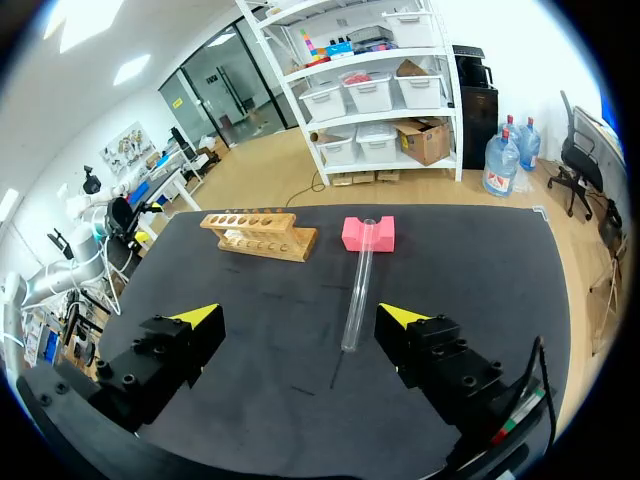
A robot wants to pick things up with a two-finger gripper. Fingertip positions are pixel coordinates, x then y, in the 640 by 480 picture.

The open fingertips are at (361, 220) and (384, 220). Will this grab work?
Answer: No

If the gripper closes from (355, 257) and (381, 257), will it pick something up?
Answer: Yes

